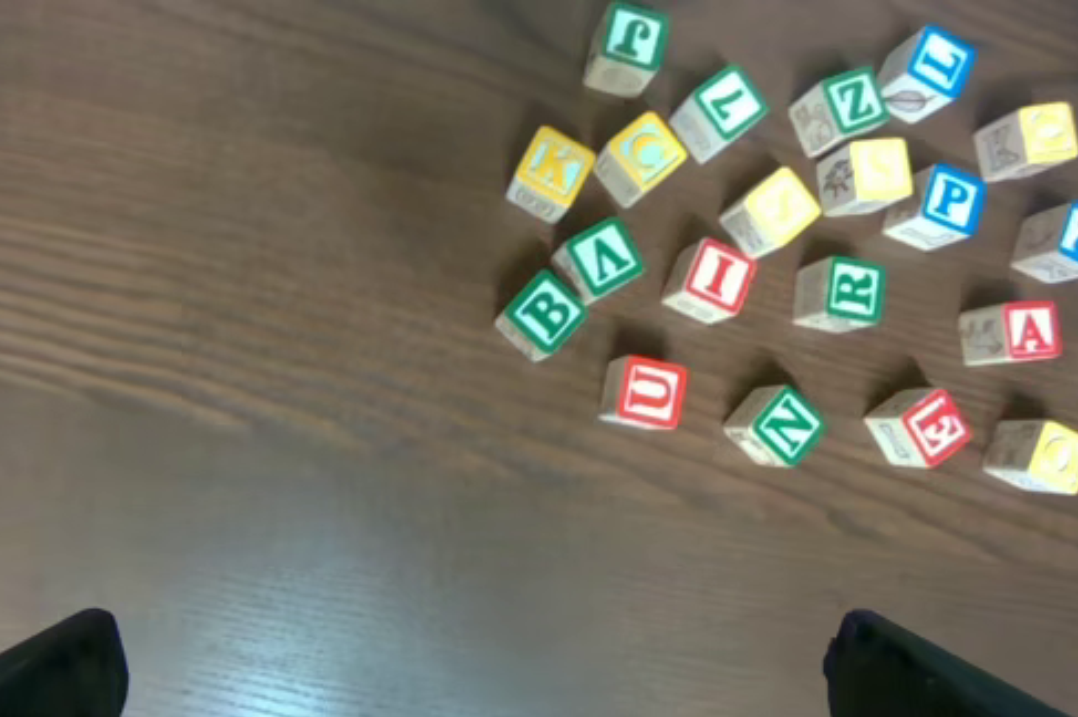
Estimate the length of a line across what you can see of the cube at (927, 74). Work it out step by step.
Physical size ≈ 3.9 cm
Edges: (904, 42), (948, 103)
Size in the image = √((948 − 904)² + (103 − 42)²) = 75 px
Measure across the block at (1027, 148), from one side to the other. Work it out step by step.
Physical size ≈ 3.4 cm
Edges: (1019, 108), (1033, 173)
Size in the image = √((1033 − 1019)² + (173 − 108)²) = 66 px
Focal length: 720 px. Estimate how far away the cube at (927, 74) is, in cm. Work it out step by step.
Depth = focal length × physical size ÷ size in the image = 720 × 3.9 ÷ 75 = 37.4 cm
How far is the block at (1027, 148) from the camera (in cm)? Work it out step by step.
Depth = focal length × physical size ÷ size in the image = 720 × 3.4 ÷ 66 = 37.1 cm
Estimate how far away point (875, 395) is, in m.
0.384
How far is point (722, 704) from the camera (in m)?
0.368
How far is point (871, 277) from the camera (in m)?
0.355
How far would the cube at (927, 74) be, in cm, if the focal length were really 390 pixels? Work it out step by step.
Depth = focal length × physical size ÷ size in the image = 390 × 3.9 ÷ 75 = 20.3 cm
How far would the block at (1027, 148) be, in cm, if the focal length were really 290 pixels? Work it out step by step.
Depth = focal length × physical size ÷ size in the image = 290 × 3.4 ÷ 66 = 14.9 cm
